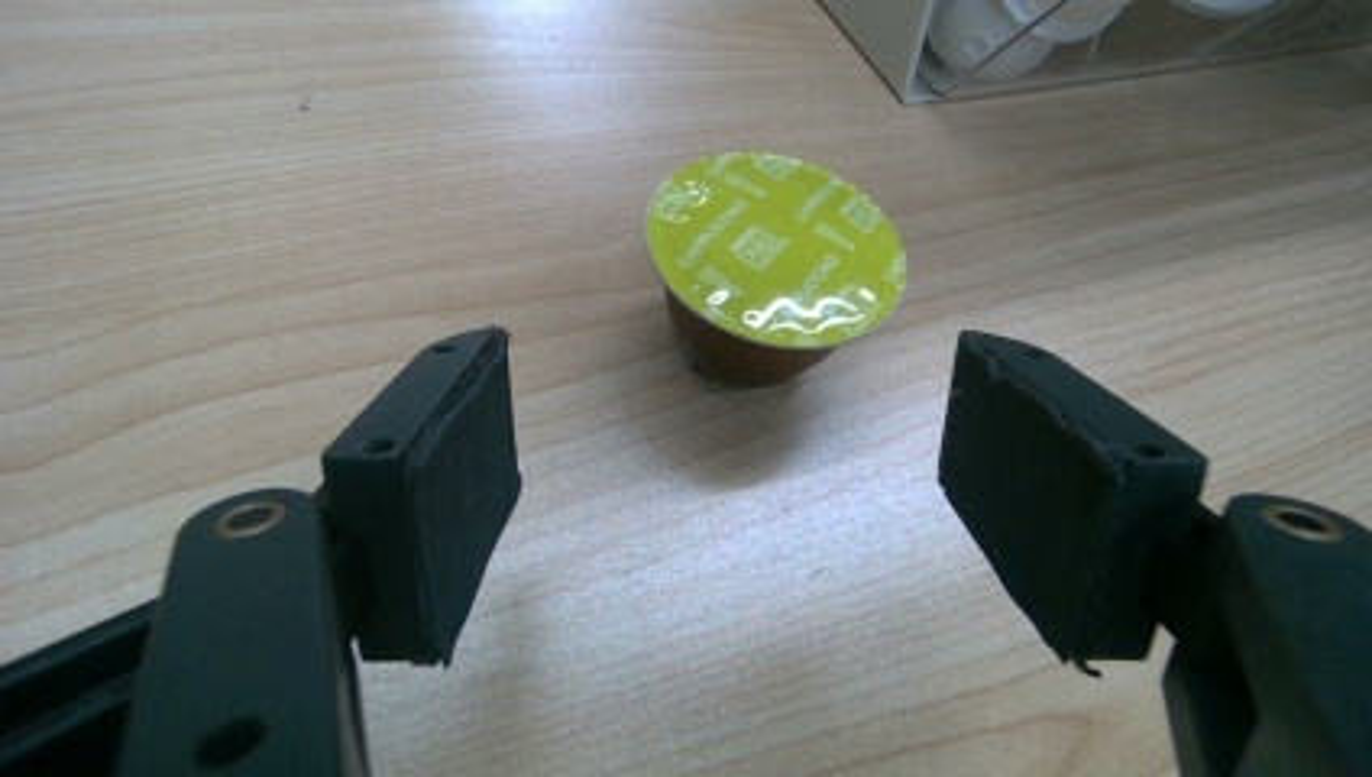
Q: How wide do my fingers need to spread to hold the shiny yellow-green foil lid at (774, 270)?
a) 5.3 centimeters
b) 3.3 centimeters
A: a
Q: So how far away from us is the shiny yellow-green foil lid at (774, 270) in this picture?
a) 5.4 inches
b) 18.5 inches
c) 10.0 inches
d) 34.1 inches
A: a
